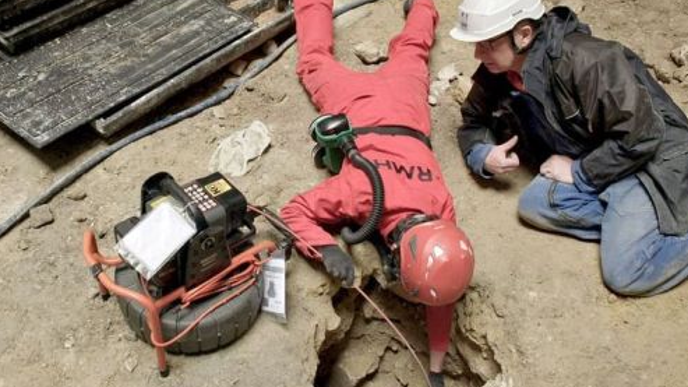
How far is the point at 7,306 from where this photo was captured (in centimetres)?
245

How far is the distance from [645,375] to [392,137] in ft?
4.35

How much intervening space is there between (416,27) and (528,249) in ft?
4.61

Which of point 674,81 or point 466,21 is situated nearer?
point 466,21

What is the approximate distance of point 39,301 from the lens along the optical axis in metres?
2.47

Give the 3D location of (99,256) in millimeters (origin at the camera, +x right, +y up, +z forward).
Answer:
(-803, -207, 2106)

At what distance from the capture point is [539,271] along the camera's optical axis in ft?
8.57

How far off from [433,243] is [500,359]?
57cm

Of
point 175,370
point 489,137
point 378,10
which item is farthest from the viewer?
point 378,10

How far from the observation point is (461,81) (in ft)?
11.0

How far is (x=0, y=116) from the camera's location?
2.95 meters

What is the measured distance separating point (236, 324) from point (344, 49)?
1.90 metres

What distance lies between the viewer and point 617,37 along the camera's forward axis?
11.6 feet

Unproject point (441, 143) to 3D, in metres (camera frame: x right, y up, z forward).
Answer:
(0.47, 0.24, 3.17)

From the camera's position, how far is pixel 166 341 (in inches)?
85.2

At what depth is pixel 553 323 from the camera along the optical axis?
246 cm

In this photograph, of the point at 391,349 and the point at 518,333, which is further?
the point at 391,349

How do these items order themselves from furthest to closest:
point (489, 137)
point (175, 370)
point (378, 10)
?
1. point (378, 10)
2. point (489, 137)
3. point (175, 370)

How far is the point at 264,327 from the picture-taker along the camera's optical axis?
239cm

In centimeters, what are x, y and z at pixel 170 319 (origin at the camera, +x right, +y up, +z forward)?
(-58, -42, 216)

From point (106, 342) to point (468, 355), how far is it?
1.46m

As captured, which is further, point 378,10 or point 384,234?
point 378,10

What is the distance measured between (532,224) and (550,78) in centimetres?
62
